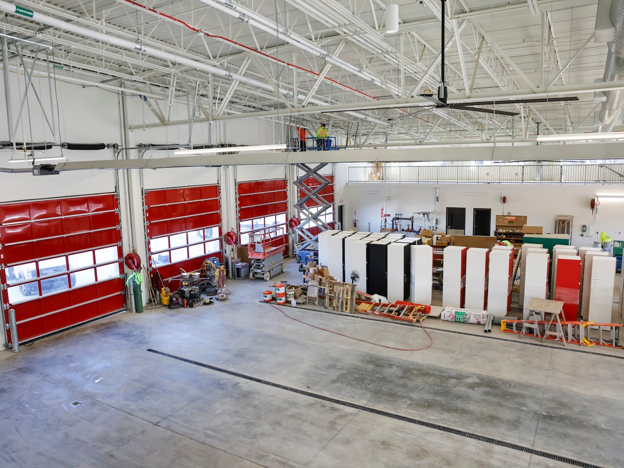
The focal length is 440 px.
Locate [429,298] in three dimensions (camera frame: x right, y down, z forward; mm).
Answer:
(3639, 1998, 13872)

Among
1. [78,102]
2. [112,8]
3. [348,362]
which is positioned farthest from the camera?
[78,102]

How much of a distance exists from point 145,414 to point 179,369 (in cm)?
184

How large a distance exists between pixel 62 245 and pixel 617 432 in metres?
13.5

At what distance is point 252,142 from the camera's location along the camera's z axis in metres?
20.3

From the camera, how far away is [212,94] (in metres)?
13.2

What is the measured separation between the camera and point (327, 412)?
8.21 meters

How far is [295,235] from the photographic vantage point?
23187 millimetres

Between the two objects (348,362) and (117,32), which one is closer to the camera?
(117,32)

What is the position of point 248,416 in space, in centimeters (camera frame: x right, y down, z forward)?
(-116, 334, 806)

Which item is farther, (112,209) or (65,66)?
(112,209)

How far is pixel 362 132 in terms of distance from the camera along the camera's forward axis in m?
28.8

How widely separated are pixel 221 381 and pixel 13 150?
7.35m

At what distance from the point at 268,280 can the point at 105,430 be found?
1052cm

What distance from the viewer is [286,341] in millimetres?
11555

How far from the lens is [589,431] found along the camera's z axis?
7.53 meters

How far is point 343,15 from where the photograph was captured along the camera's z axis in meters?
7.86

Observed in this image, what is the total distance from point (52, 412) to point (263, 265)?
10341mm

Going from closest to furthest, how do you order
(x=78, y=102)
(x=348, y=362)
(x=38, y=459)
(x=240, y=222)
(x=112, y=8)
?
(x=38, y=459), (x=112, y=8), (x=348, y=362), (x=78, y=102), (x=240, y=222)

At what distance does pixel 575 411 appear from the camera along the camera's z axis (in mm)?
8162

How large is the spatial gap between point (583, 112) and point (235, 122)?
1706 centimetres

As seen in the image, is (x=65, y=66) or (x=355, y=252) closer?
(x=65, y=66)

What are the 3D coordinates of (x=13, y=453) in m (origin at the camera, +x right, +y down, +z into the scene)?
(-4.86, 3.57, 7.07)
